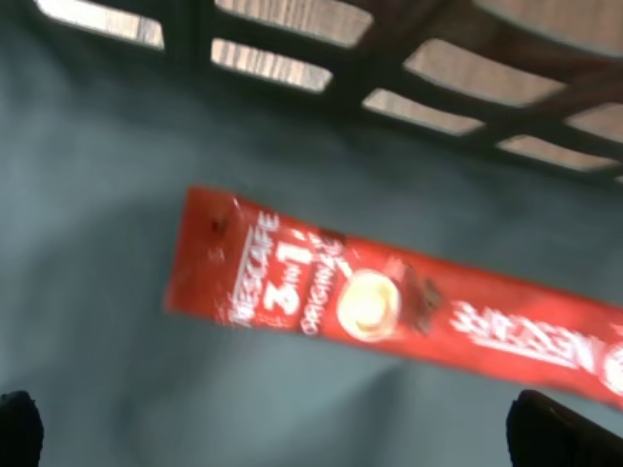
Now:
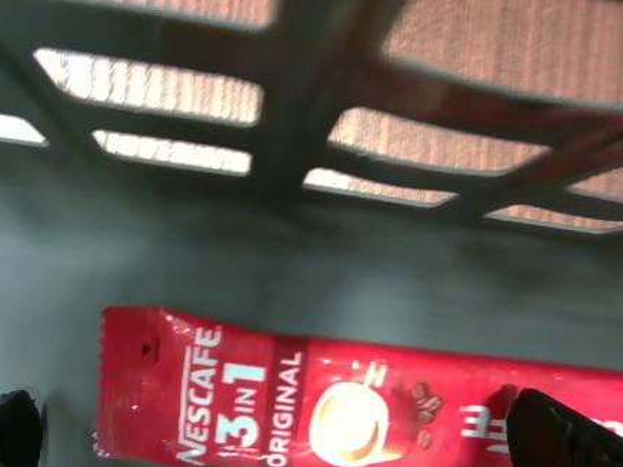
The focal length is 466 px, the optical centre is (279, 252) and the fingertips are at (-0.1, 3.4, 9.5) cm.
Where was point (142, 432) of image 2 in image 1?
[203, 293]
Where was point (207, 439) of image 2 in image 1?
[257, 304]
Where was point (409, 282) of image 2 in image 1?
[425, 200]
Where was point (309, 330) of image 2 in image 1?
[343, 232]
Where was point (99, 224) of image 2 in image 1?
[186, 125]
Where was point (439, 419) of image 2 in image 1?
[438, 311]
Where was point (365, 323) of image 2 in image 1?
[387, 231]
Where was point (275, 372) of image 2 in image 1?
[318, 257]
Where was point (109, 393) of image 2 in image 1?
[181, 258]
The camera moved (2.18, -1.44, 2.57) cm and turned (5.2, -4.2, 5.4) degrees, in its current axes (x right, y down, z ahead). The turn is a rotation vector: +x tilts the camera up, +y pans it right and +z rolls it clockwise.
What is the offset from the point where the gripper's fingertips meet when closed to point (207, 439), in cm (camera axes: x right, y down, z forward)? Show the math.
Match in image 1: (257, 304)
Lens distortion: small
Corrected for the turn = (257, 304) rotated by (-5.2, 4.2, -5.4) degrees = (298, 348)
Parallax in x = 298 - 207 = 91 px
Pixels from centre = 298 - 279 = 19 px
Depth = (focal length · move right - pixels from centre · move ahead) / parallax = (466 · 2.18 - 19 · 2.57) / 91 = (1015.88 - 48.83) / 91 = 967.05 / 91 = 10.6 cm
Right of the camera = (x - centre x) · depth / focal length = (207 - 279) · 10.6 / 466 = -1.6 cm
Down from the camera = (y - centre y) · depth / focal length = (439 - 252) · 10.6 / 466 = 4.3 cm
From the fingertips = (right, down, depth) - fingertips = (-1.6, 4.3, 10.6) - (-0.1, 3.4, 9.5) = (-1.5, 0.9, 1.1) cm
Between the fingers? maybe
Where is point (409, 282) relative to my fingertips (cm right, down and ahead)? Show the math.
Match in image 1: (425, 200)
Lens distortion: small
Corrected for the turn = (425, 200) rotated by (-5.2, 4.2, -5.4) degrees = (458, 226)
Parallax in y = 226 - 282 = -56 px
Pixels from centre = 226 - 252 = -26 px
Depth = (focal length · move down - pixels from centre · move ahead) / parallax = (466 · (-1.44) - (-26) · 2.57) / (-56) = (-671.04 - (-66.82)) / (-56) = -604.22 / (-56) = 10.8 cm
Right of the camera = (x - centre x) · depth / focal length = (409 - 279) · 10.8 / 466 = 3.0 cm
Down from the camera = (y - centre y) · depth / focal length = (282 - 252) · 10.8 / 466 = 0.7 cm
From the fingertips = (right, down, depth) - fingertips = (3.0, 0.7, 10.8) - (-0.1, 3.4, 9.5) = (3.1, -2.7, 1.3) cm
Between the fingers? no
